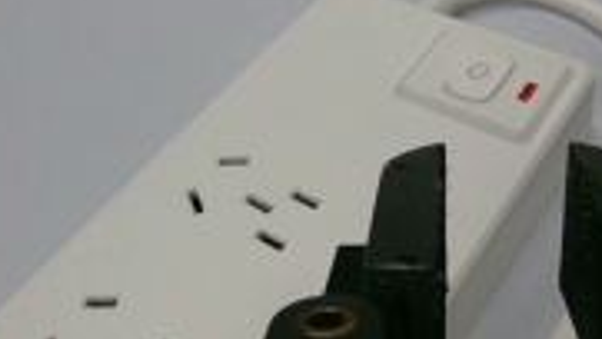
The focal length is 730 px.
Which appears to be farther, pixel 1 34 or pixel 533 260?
pixel 1 34

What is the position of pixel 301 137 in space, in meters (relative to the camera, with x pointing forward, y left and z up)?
(0.185, -0.001, 0.008)

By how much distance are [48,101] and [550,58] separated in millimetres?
163

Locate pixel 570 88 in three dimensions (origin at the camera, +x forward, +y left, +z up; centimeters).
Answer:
(17.4, -6.8, 2.1)

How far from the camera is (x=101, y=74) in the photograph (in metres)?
0.26

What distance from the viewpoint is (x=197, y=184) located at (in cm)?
18.4

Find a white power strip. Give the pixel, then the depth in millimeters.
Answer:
(244, 244), 170 millimeters

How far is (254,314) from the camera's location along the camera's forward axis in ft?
0.52

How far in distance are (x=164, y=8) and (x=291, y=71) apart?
0.09 meters

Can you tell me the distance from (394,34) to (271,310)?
0.09m

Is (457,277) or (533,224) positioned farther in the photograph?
(533,224)

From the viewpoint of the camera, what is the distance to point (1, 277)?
0.700 ft

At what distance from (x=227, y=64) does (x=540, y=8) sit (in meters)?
0.10

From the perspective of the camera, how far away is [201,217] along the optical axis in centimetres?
17.7

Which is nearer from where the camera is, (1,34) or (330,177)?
(330,177)

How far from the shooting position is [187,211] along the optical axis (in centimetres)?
18.0

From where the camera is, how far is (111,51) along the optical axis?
0.868ft

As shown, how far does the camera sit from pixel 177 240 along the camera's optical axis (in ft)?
0.57
